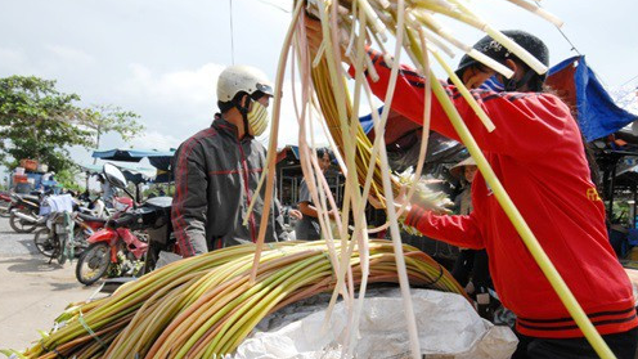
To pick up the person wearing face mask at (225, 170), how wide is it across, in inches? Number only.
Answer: 17.9
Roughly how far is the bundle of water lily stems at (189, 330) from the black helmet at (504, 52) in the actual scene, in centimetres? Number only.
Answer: 112.1
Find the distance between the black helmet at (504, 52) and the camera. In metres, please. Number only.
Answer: 1.466
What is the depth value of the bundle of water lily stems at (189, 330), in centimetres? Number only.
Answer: 123.3
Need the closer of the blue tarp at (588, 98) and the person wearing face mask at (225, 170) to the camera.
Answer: person wearing face mask
